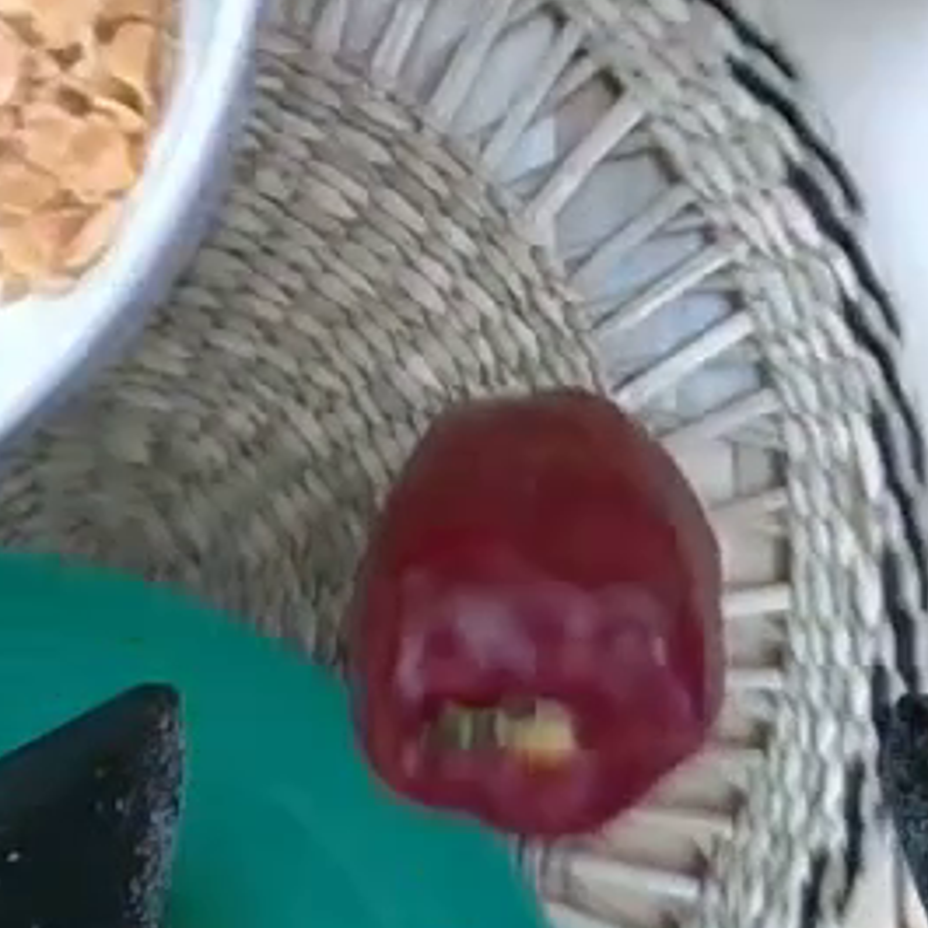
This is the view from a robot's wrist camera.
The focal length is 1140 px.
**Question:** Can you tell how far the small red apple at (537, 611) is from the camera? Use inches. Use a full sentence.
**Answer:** The small red apple at (537, 611) appears at a camera distance of 6.5 inches.

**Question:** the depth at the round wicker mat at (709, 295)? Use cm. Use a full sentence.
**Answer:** The camera is separated from the round wicker mat at (709, 295) by 23.9 centimetres.

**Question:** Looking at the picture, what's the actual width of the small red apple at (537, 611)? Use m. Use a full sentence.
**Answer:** To grasp the small red apple at (537, 611), the gripper must open about 0.057 metres.

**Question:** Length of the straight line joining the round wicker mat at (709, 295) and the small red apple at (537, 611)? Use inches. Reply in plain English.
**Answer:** Straight-line distance, the round wicker mat at (709, 295) to the small red apple at (537, 611): 4.1 inches.

